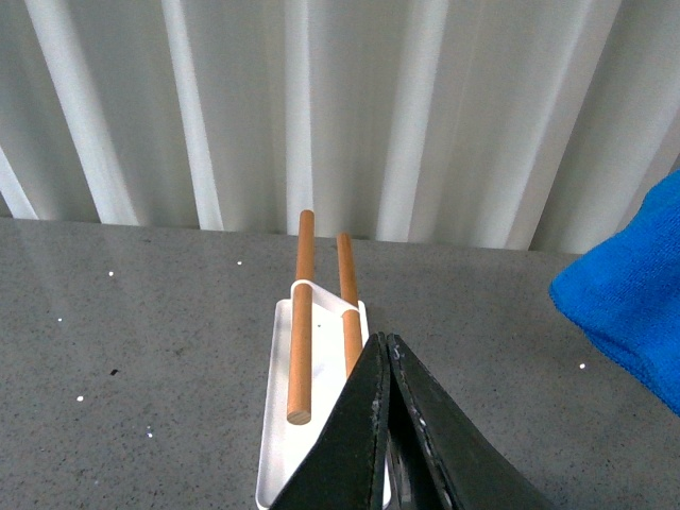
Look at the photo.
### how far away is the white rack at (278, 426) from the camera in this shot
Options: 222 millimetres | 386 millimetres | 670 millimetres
386 millimetres

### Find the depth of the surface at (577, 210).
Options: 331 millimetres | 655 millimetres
655 millimetres

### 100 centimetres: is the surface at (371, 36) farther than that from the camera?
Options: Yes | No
No

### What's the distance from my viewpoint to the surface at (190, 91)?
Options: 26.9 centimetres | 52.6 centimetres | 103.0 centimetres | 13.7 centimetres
52.6 centimetres

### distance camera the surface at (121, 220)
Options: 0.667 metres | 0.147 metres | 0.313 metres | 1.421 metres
0.667 metres

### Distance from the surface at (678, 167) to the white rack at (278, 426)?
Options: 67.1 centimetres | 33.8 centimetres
67.1 centimetres

